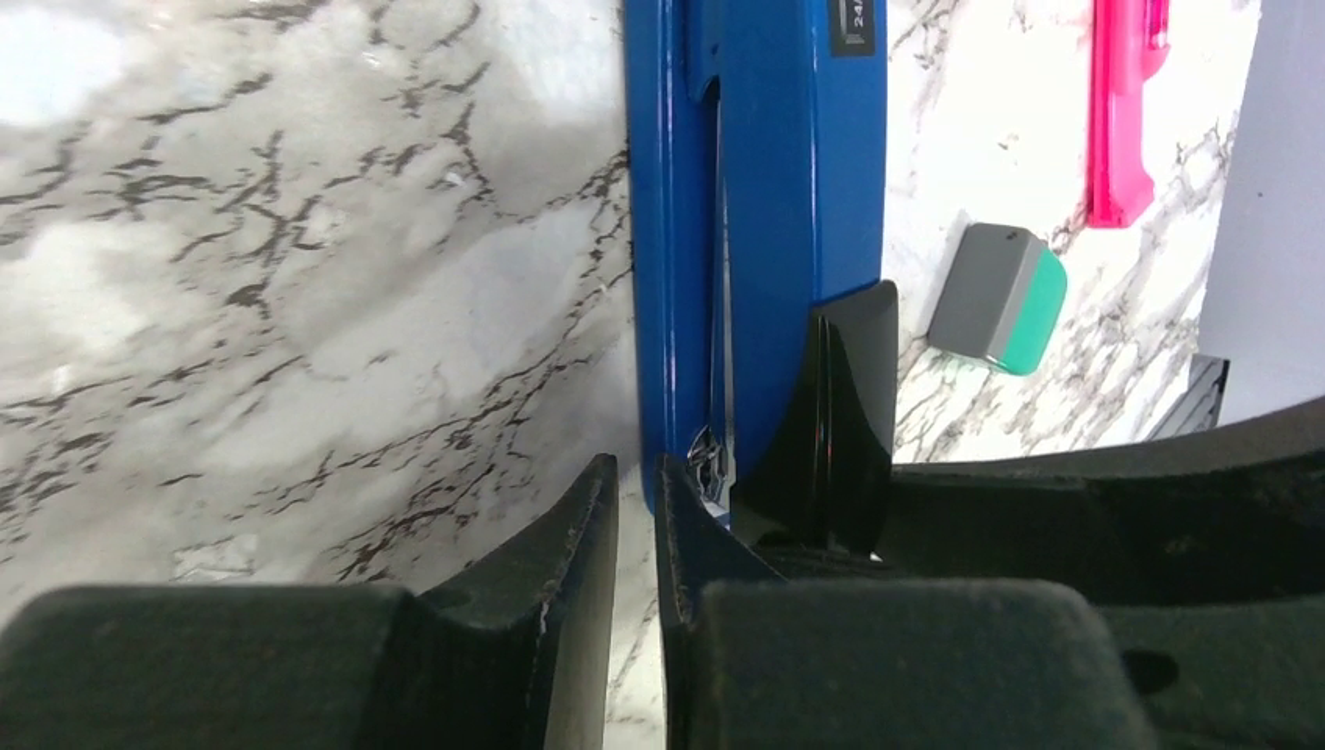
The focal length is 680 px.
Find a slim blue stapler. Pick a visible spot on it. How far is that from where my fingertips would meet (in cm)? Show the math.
Where the fingertips would meet: at (635, 469), depth ≈ 14.9 cm
Slim blue stapler: at (757, 74), depth ≈ 10.9 cm
Ahead = object depth - fingertip depth = 10.9 - 14.9 = -4.0 cm
Right of the fingertips ≈ 2.2 cm
Down from the fingertips ≈ -6.9 cm
Straight-line distance = sqrt(ahead^2 + right^2 + down^2) = sqrt((-4.0)^2 + 2.2^2 + (-6.9)^2) = 8.3 cm
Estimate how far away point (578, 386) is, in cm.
14.2
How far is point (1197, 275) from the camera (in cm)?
40.9
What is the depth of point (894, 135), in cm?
18.4
